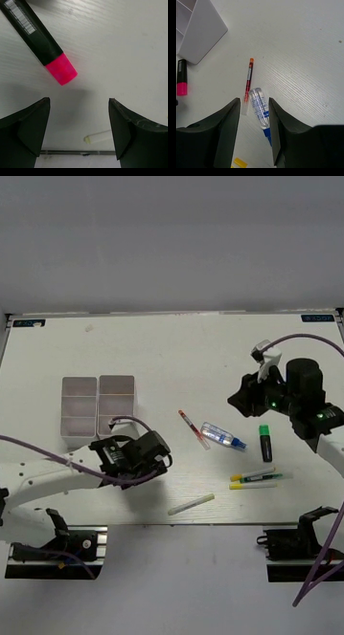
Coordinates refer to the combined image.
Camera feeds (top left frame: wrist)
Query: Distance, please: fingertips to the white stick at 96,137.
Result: 11.5 centimeters
